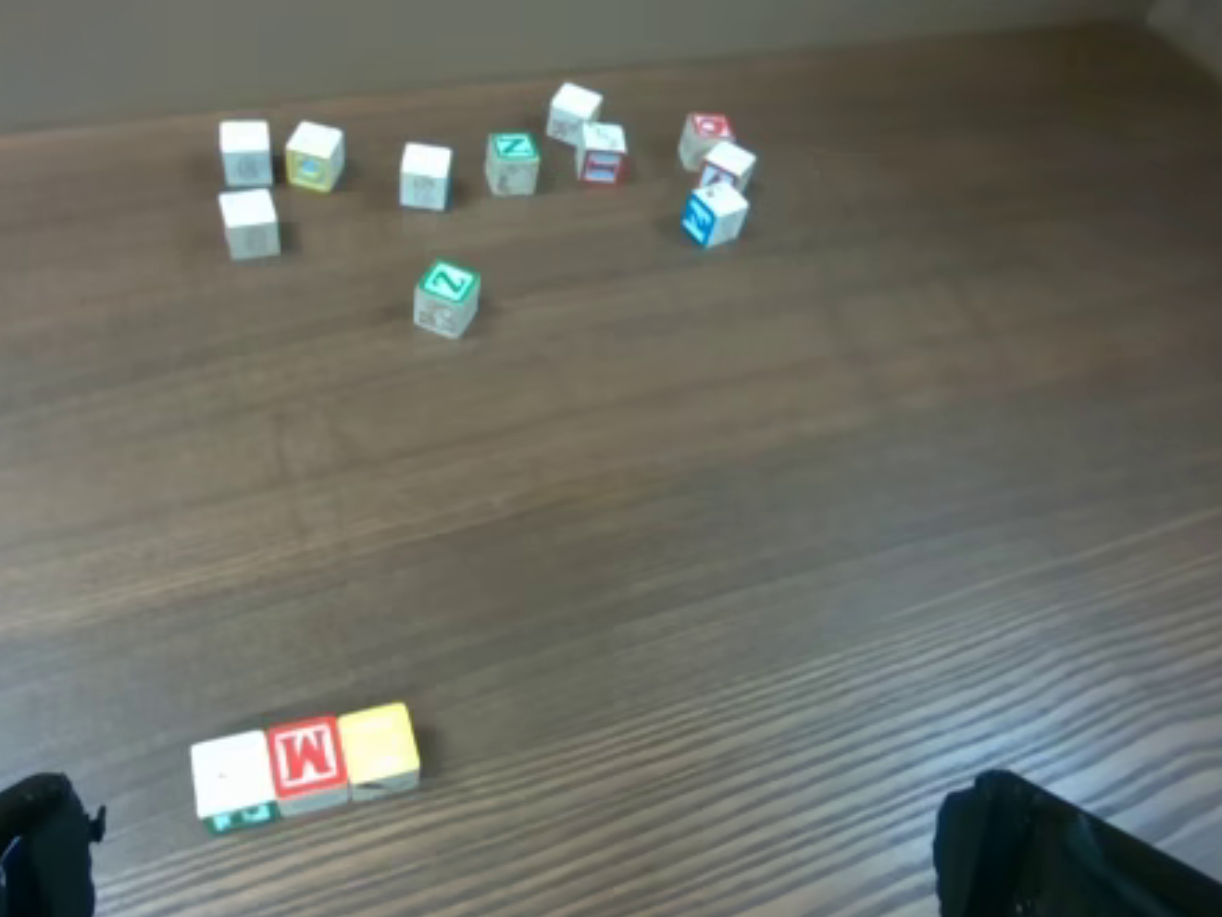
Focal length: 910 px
1. If the image were cropped to keep only x < width / 2, would the yellow cube at <379, 748> be cut out?
1) no
2) yes
1
2. Seen from the camera, does reaching the yellow cube at <379, 748> from its right put the hand between the pale cube at <576, 101> and the yellow cube at <379, 748>?
1) yes
2) no
1
3. Suppose a cable pulls the yellow cube at <379, 748> and the pale cube at <576, 101> toward the lens at the same speed. Does the pale cube at <576, 101> arrive first?
1) yes
2) no
2
4. Starting at the camera, which would the arm touch after the shorter straight move, the yellow cube at <379, 748> or the blue-marked cube at <712, 220>?
1) the blue-marked cube
2) the yellow cube
2
5. Which way do you tap the green-faced cube at <448, 293>, right or left in this view, to close the gap between it and the blue-marked cube at <712, 220>?
1) right
2) left
1
